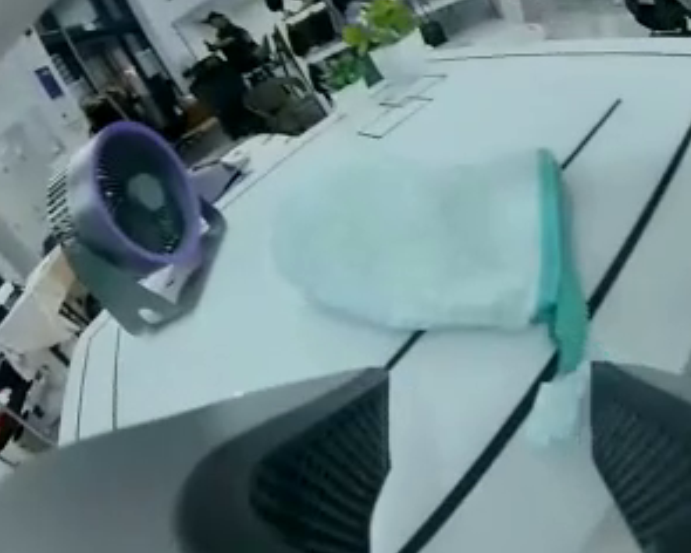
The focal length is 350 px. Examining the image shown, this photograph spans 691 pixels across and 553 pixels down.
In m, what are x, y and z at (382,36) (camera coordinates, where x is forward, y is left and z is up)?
(0.470, -0.032, 0.360)

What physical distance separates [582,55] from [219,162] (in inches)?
40.66

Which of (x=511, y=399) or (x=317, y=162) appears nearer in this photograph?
(x=511, y=399)

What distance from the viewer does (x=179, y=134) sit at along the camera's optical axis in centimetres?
530.5

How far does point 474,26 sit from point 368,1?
3504 millimetres

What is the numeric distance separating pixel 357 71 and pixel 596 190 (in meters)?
0.426

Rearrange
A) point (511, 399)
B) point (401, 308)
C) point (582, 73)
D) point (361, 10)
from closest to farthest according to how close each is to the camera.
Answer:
point (511, 399), point (401, 308), point (582, 73), point (361, 10)

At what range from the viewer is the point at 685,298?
11.4 centimetres

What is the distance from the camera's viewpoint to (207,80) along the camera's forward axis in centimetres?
299.2

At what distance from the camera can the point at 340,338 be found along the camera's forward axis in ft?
0.792

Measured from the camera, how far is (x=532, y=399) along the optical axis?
0.464 ft

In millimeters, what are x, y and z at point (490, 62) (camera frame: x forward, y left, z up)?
(411, -186, 303)

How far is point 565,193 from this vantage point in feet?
0.643

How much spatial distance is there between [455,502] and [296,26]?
3.142 metres

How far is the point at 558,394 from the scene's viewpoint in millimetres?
130

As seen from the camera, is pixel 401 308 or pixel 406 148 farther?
pixel 406 148

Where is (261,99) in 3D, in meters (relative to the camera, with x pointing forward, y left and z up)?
(2.952, 0.800, 1.452)

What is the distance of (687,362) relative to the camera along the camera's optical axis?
0.105 metres

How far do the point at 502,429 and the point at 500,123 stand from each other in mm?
276

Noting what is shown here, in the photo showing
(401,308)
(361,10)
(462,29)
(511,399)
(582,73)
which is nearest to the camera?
(511,399)

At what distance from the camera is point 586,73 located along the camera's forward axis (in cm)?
26.5

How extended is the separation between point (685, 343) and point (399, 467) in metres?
0.142
